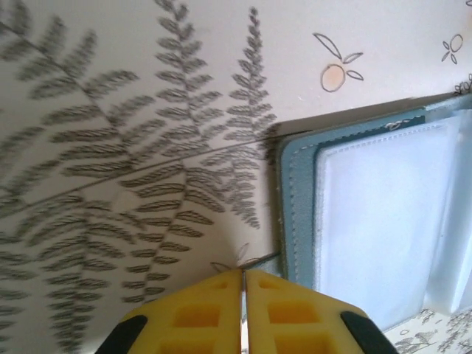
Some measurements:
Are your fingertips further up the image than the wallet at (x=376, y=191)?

No.

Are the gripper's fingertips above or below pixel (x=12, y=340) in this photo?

In the photo, the gripper's fingertips are above pixel (x=12, y=340).

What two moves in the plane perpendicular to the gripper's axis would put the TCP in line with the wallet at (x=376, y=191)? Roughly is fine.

You'd move 0.05 metres right and 0.02 metres up.

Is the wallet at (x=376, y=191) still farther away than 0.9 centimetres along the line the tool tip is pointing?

yes

